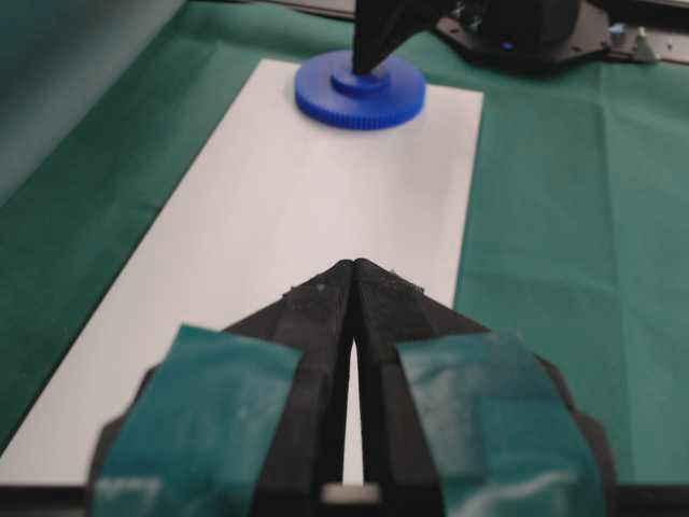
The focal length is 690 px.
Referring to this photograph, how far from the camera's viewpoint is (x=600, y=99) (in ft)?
2.192

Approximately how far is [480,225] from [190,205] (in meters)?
0.217

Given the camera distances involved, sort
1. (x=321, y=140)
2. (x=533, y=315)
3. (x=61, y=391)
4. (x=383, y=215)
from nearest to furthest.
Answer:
(x=61, y=391) → (x=533, y=315) → (x=383, y=215) → (x=321, y=140)

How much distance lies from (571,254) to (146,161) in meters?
0.336

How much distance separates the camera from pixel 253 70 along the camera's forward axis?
0.675 meters

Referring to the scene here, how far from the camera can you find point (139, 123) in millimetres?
595

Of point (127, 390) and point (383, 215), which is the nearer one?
point (127, 390)

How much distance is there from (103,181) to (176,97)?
5.39 inches

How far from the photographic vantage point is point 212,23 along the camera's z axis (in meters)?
0.748

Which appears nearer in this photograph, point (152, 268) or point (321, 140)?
point (152, 268)

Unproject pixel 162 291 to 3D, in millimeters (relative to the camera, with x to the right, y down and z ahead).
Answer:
(-110, 24, 443)

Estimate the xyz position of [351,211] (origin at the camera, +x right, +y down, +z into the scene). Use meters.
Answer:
(0.014, -0.032, 0.513)

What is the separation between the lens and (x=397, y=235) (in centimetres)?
49.5

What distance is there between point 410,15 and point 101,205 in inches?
11.45

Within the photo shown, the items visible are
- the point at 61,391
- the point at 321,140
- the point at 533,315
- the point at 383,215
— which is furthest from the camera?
the point at 321,140

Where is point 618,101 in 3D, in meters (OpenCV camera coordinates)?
(0.279, -0.149, 0.666)

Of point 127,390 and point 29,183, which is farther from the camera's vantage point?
point 29,183

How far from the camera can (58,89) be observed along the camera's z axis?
1.903ft

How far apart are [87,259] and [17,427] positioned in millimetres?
135

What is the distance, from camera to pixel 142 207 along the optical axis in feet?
1.670

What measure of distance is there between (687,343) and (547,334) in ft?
0.297

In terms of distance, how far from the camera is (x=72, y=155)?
0.556 m

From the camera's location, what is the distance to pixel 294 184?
1.758 feet
